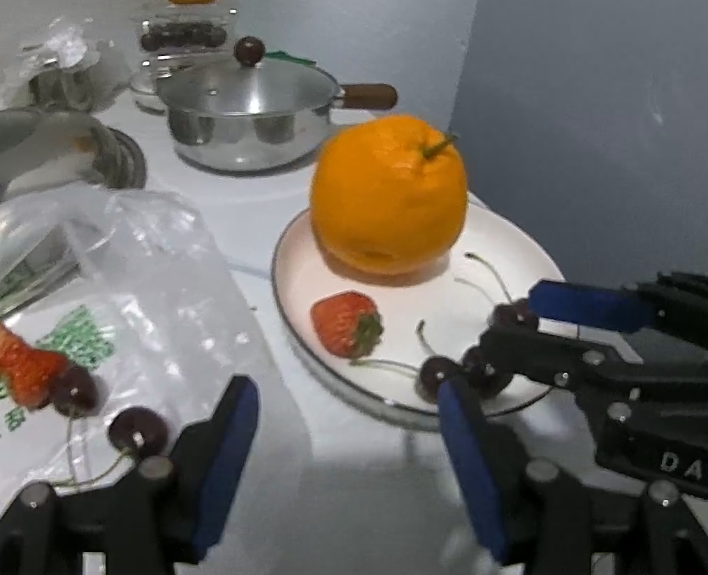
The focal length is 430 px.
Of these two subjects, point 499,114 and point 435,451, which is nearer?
point 435,451

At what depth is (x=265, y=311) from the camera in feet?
0.830

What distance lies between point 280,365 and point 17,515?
0.574 ft

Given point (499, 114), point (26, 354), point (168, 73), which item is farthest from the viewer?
point (499, 114)

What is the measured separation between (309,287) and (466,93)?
1.427 ft

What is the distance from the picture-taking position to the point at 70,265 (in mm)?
235

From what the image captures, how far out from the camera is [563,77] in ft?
1.325

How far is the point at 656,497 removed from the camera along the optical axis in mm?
62

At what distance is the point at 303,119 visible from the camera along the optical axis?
0.336 metres

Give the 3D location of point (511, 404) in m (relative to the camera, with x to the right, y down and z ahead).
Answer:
(0.077, 0.057, 0.194)

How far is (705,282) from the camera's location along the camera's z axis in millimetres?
146

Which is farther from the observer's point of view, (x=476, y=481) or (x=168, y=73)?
(x=168, y=73)

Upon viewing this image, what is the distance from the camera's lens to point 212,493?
0.077 metres

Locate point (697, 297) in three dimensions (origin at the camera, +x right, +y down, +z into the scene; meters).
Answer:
(0.145, 0.005, 0.138)

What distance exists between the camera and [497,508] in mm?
70

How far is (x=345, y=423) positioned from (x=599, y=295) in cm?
13.5

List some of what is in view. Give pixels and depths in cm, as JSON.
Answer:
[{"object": "strawberry", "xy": [16, 364], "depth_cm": 16.4}, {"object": "pot lid", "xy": [19, 165], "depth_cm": 24.3}, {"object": "counter", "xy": [319, 500], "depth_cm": 17.7}, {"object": "lidded saucepan", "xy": [252, 119], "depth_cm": 30.9}]

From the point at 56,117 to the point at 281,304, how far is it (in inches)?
11.28
